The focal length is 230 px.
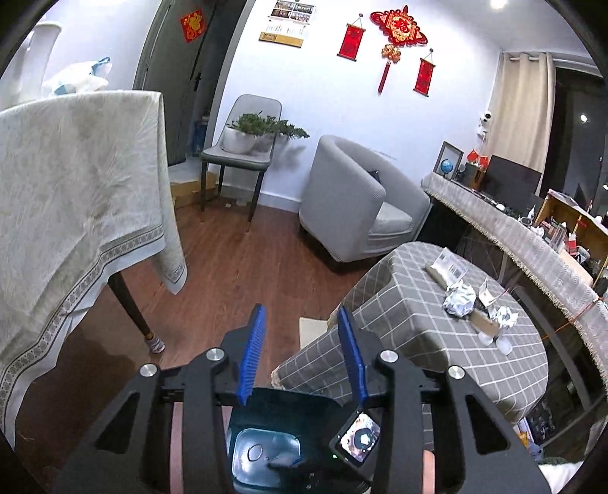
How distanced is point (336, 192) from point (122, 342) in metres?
1.144

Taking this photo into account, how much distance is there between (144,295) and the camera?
0.766m

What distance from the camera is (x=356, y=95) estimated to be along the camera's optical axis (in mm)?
1373

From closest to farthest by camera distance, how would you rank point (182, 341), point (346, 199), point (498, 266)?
1. point (182, 341)
2. point (346, 199)
3. point (498, 266)

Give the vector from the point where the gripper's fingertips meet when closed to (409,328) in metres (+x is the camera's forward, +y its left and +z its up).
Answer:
(0.164, -0.153, -0.074)

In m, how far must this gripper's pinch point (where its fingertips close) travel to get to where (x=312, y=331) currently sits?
0.807

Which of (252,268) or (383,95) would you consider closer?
(252,268)

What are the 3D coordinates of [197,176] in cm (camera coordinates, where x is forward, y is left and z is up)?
(177.6, 89.1, 63.9)

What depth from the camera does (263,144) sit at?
1.409 meters

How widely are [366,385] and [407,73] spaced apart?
1.987m

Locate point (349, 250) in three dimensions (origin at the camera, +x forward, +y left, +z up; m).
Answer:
(1.159, -0.237, 0.009)

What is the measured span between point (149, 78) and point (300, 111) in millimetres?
1414

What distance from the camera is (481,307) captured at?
331 mm

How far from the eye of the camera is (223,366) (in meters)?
0.075

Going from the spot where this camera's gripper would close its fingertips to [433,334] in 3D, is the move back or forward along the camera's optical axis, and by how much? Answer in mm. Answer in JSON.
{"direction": "forward", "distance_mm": 139}

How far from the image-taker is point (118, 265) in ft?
0.971

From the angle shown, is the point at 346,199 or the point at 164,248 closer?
the point at 164,248

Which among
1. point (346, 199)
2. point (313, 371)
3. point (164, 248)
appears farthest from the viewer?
point (346, 199)

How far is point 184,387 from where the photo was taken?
64 millimetres

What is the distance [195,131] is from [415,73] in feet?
7.730

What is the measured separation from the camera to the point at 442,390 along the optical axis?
6.2 centimetres

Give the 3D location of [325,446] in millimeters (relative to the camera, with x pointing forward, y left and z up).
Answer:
(187, -25, -211)

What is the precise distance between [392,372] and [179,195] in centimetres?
160.6

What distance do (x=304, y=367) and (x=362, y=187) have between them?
81.5cm

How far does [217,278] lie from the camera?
0.983 meters

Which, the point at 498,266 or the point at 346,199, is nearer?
the point at 346,199

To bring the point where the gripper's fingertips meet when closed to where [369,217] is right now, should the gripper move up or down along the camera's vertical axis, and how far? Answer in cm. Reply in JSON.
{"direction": "up", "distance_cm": 19.4}
